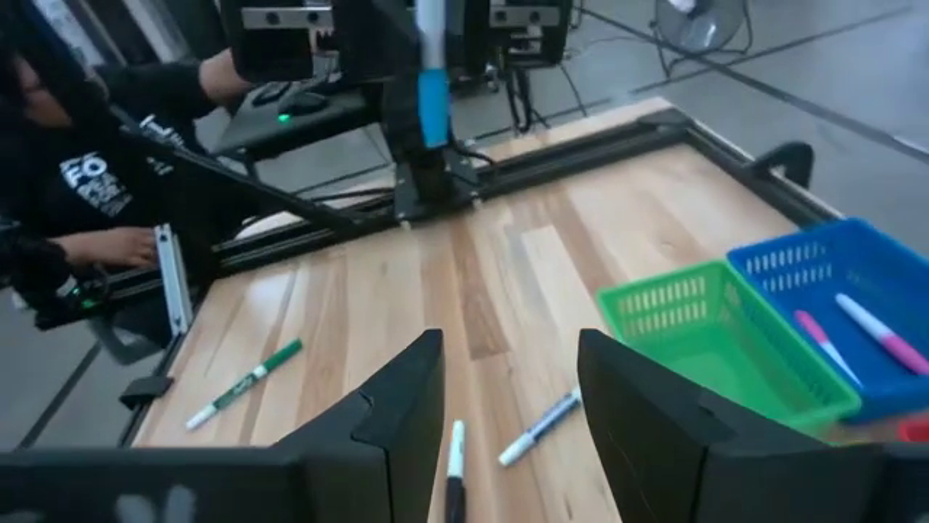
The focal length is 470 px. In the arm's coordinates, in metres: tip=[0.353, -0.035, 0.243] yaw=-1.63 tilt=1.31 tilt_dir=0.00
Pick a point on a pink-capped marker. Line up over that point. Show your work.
Pink-capped marker: at (891, 342)
Going straight down, the gripper lands: below the picture
Offset right in the picture ~ 0.262 m
Offset up in the picture ~ 0.167 m
Picture right, in the arm's axes = (cos(yaw), sin(yaw)) = (cos(-1.63), sin(-1.63)) = (-0.059, -0.998)
Picture up, in the arm's axes = (-sin(yaw), cos(yaw)) = (0.998, -0.059)
Move = offset right * picture right + offset up * picture up = 0.262 * (-0.059, -0.998) + 0.167 * (0.998, -0.059) = (0.151, -0.271) m
Goal = tip + move = (0.353, -0.035) + (0.151, -0.271) = (0.504, -0.306) m
Length of the move = sqrt(0.151**2 + (-0.271)**2) = 0.310 m
Lined up before the move (within 0.02 m)? 0.310 >= 0.02, so no
